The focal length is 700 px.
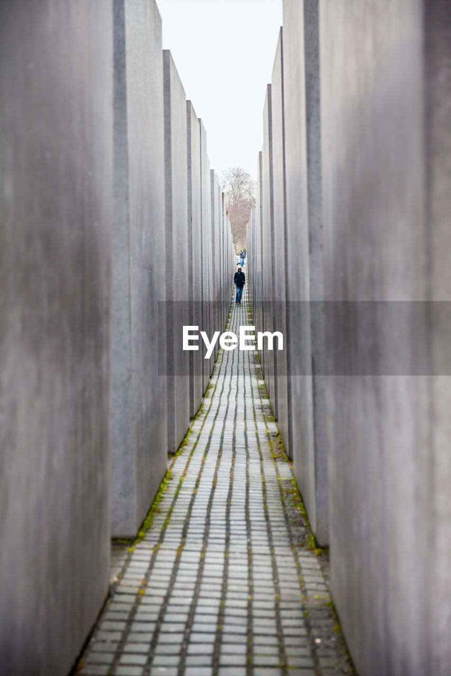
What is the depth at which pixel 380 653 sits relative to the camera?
2.96 metres

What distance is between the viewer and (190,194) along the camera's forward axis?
1173 cm

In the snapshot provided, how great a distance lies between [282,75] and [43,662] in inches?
283

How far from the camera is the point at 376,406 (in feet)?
9.86

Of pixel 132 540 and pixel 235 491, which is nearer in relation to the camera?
pixel 132 540

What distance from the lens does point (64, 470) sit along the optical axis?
3404 millimetres

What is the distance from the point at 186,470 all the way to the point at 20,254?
5705 mm

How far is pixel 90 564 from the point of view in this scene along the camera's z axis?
404 cm

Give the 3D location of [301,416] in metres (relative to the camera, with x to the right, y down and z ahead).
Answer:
(0.74, 0.76, 6.73)

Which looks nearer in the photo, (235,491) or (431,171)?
(431,171)

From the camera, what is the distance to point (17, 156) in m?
2.66

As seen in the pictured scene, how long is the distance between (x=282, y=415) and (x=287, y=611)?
17.4 feet

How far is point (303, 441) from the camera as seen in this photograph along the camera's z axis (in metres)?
6.61

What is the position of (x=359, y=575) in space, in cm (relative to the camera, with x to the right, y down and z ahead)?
(67, 119, 347)

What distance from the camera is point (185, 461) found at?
28.0 ft

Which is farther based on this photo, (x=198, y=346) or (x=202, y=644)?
(x=198, y=346)

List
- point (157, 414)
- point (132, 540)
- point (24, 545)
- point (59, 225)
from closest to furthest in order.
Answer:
1. point (24, 545)
2. point (59, 225)
3. point (132, 540)
4. point (157, 414)

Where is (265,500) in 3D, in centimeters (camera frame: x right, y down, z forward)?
(40, 162, 693)

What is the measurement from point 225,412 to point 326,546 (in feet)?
22.3

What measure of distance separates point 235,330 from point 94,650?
2291 centimetres

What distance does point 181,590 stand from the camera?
15.6 ft

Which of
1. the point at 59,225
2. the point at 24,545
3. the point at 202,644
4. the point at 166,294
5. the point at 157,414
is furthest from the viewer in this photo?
the point at 166,294

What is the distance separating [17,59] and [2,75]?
0.19m
